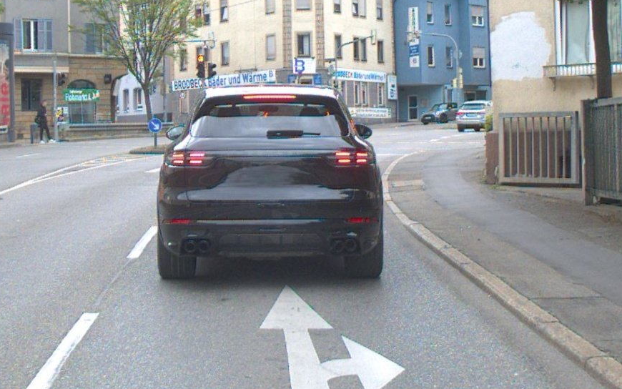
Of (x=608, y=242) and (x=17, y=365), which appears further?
(x=608, y=242)

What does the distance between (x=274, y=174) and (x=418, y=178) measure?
38.8 feet

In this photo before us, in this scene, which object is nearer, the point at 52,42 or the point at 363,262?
the point at 363,262

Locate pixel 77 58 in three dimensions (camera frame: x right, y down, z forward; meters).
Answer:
(-14.15, -7.80, 69.00)

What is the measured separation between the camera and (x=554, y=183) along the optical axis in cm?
1900

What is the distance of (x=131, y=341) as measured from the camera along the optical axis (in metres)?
7.51

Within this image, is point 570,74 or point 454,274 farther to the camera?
point 570,74

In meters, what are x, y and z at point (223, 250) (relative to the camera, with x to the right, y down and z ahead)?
(-0.70, 0.42, 9.27)

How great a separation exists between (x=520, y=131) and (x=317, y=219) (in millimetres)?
10633

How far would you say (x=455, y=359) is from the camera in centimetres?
716

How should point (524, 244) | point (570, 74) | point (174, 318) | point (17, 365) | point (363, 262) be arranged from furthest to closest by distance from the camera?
1. point (570, 74)
2. point (524, 244)
3. point (363, 262)
4. point (174, 318)
5. point (17, 365)

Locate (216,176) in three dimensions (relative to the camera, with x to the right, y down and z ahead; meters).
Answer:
(-0.76, -0.14, 9.32)

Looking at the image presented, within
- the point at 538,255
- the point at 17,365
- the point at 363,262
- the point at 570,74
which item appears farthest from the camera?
the point at 570,74

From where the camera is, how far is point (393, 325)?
8179mm

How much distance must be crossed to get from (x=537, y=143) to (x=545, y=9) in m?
2.10

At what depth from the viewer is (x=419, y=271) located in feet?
34.6

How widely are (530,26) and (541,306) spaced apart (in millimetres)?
11525

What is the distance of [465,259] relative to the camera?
35.6 feet

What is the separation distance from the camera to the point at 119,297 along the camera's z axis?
30.2 ft

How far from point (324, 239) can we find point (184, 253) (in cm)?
119

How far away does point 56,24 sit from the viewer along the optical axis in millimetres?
67164

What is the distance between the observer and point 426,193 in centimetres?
1882

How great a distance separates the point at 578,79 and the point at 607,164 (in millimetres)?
5186
